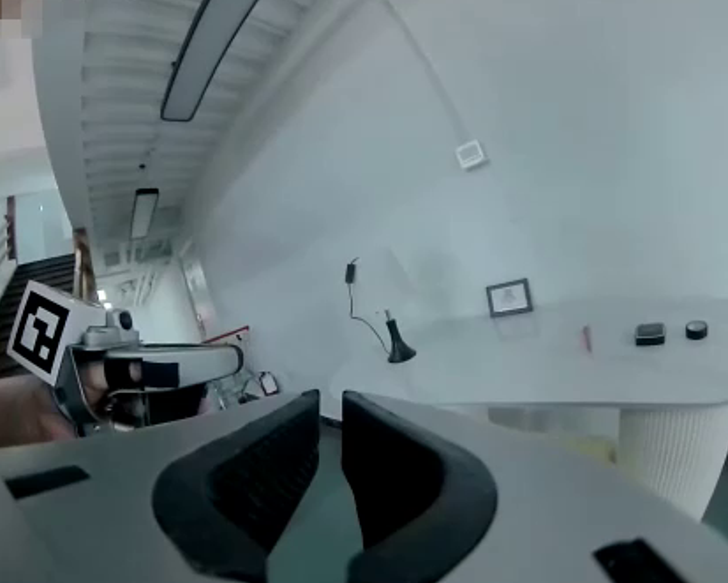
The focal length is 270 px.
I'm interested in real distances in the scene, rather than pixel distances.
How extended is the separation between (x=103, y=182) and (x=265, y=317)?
6.175 feet

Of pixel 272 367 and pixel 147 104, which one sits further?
pixel 272 367

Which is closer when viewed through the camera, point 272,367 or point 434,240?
point 434,240

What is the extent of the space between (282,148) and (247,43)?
0.694 m

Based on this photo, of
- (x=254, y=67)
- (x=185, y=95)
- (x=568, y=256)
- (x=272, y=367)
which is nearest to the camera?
(x=568, y=256)

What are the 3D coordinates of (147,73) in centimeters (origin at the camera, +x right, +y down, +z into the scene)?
(-122.1, -123.9, 92.8)

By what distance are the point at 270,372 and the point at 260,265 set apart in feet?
3.122

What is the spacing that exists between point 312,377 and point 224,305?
128.0cm

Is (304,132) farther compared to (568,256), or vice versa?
(304,132)

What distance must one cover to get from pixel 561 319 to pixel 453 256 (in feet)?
1.468

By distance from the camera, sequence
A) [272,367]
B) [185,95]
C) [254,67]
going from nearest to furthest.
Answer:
[185,95] → [254,67] → [272,367]

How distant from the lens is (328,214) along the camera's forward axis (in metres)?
1.319

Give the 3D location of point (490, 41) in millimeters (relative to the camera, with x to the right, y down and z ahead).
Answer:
(466, -844, 654)

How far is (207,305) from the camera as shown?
2737mm

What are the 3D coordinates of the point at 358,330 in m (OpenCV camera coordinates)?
(-0.027, 0.206, 1.409)

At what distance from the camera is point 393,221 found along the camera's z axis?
1114 mm

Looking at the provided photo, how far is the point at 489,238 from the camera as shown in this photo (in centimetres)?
90.5

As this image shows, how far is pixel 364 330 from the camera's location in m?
1.385

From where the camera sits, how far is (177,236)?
2879 millimetres

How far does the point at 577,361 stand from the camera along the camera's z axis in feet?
2.678

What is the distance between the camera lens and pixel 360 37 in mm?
906

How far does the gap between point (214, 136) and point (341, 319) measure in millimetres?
1802

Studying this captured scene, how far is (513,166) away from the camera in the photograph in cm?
77.9
